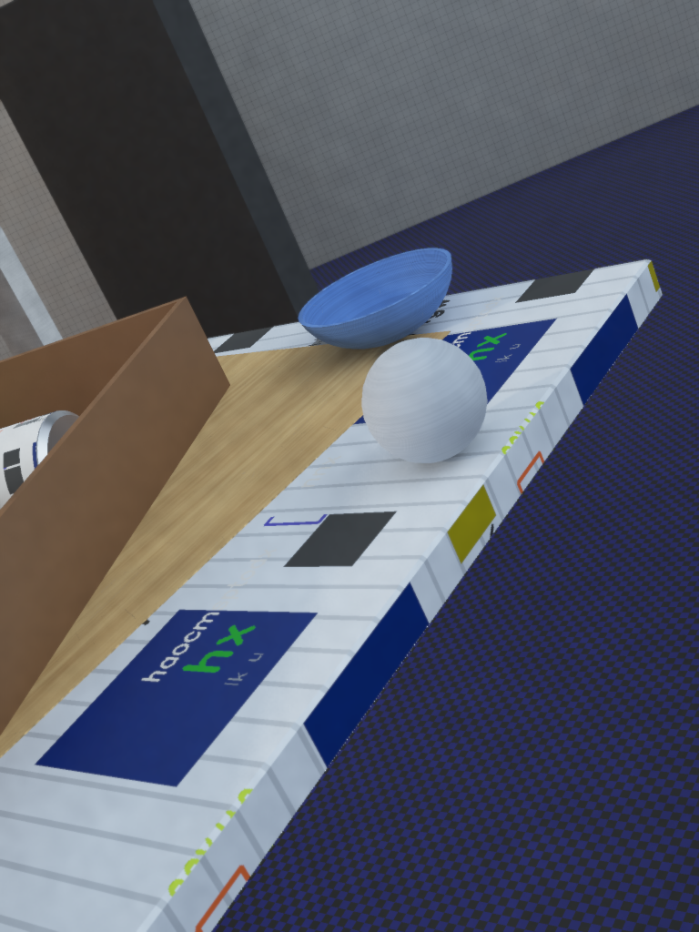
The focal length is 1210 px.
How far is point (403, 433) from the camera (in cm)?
61.8
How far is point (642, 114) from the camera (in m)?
3.431
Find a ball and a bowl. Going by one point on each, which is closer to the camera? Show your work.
Ball: at (424, 400), depth ≈ 60.9 cm
Bowl: at (379, 294), depth ≈ 89.8 cm
Compare the depths: 60.9 < 89.8
Closer: ball
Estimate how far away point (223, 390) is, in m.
0.891
